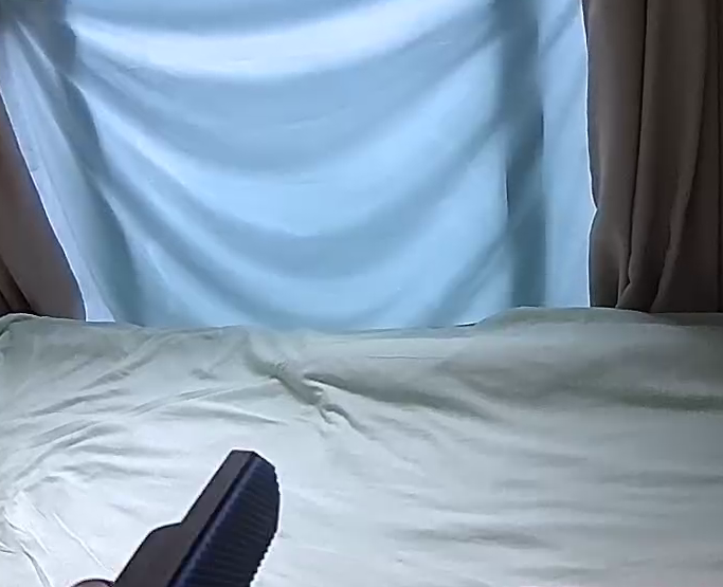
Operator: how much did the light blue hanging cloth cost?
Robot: Can't tell its price from the photo.
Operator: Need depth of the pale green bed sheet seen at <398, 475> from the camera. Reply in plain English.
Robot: The camera is separated from the pale green bed sheet seen at <398, 475> by 77.9 centimeters.
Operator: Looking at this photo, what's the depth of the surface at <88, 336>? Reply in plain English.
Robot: The distance between the lens and the surface at <88, 336> is 116.8 centimeters.
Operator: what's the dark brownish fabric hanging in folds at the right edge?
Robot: a curtain
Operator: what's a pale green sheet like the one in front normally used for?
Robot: covering a bed or mattress
